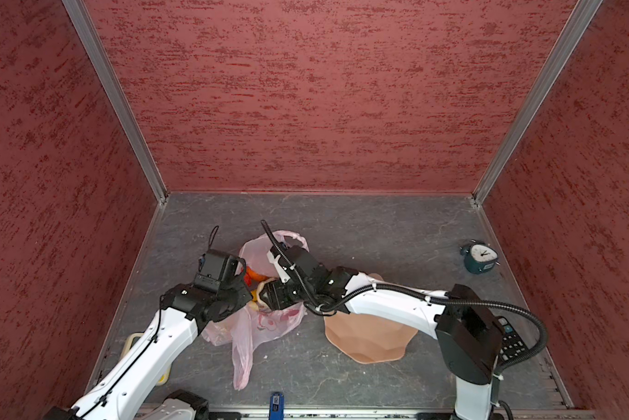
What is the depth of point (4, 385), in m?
0.624
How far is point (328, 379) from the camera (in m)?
0.829
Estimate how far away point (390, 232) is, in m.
1.132
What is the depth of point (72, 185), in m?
0.803
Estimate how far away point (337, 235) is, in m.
1.125
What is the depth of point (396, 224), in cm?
115.5
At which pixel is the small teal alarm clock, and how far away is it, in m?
(480, 257), 1.018 m
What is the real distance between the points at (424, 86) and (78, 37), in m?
0.908
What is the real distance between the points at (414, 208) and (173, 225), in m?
0.854
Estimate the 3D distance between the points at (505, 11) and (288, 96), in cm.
57.4
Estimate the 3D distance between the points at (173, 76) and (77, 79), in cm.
22.7
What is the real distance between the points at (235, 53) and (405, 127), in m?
0.548
